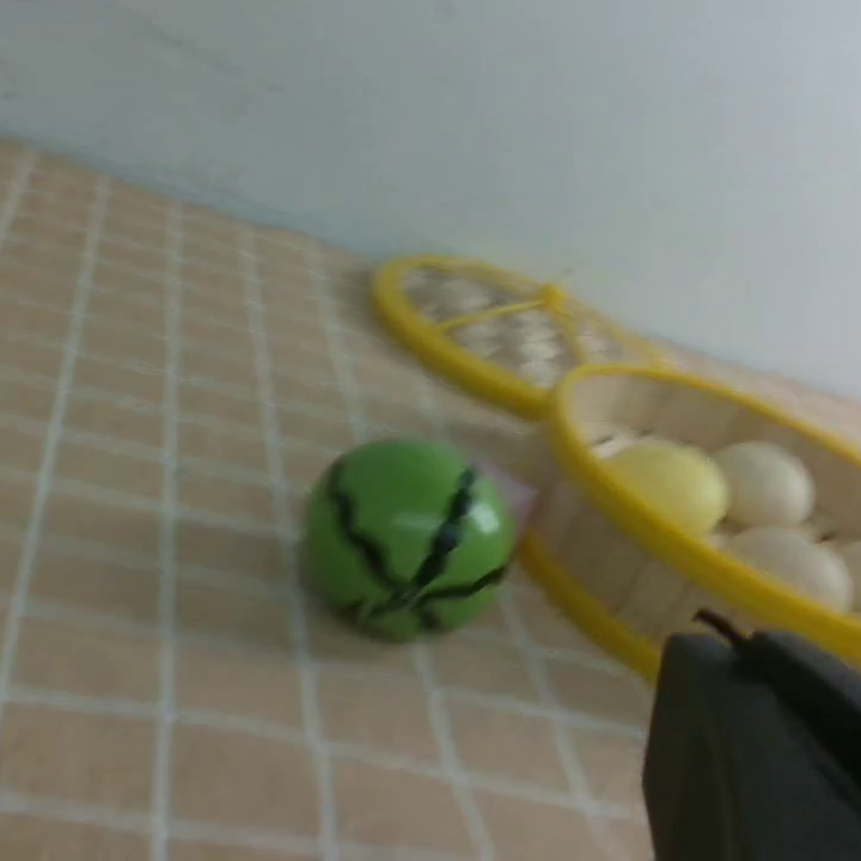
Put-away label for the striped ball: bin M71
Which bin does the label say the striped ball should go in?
Bin M71
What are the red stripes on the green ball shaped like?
The stripes are black, not red.
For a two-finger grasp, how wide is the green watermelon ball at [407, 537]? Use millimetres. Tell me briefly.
Maybe 75 mm.
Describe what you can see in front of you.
A green ball with dark stripes sits on a tan surface with a pale grid, beside a yellow-rimmed container of pale round objects, with a light wall behind.
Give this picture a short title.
Striped ball beside a yellow-rimmed container
